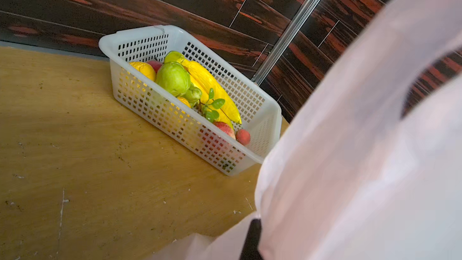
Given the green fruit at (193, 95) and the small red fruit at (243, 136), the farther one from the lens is the small red fruit.
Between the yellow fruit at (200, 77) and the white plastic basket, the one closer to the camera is the yellow fruit.
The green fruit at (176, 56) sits four hundred thirty-one millimetres from the camera.
